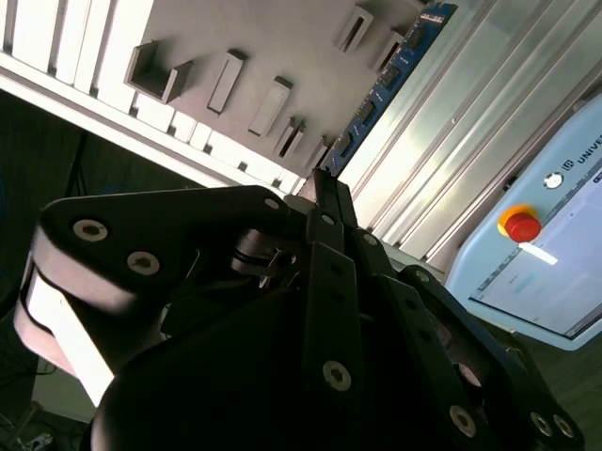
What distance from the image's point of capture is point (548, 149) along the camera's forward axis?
0.331 metres

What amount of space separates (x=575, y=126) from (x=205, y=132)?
33.6 centimetres

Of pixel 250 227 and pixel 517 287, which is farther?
pixel 517 287

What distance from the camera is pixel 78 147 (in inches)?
45.57

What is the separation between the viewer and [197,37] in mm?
320

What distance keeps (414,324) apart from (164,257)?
0.060 metres

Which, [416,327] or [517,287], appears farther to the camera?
[517,287]

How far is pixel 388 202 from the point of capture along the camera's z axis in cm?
40.5

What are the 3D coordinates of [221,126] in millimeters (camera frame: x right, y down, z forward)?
(-76, -93, 360)

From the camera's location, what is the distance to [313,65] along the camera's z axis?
0.329m

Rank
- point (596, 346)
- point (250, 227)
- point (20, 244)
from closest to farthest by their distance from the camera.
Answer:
point (250, 227), point (20, 244), point (596, 346)

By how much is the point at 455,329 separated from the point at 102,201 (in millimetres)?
101

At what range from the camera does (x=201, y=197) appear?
4.04 inches

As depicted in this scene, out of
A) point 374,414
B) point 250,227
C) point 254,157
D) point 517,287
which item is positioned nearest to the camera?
point 374,414

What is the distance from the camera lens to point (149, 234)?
8.2cm

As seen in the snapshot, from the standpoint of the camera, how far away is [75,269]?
7.0 centimetres

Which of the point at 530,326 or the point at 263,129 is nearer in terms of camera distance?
the point at 263,129

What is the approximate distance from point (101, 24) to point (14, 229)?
1.482 m

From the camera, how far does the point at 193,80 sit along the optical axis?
13.35 inches

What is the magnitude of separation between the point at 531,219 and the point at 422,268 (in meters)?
0.273

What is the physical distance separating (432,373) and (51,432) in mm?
2641

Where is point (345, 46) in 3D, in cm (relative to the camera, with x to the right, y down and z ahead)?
(3.8, -14.7, 30.9)

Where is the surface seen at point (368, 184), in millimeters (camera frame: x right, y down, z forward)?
(72, -40, 395)
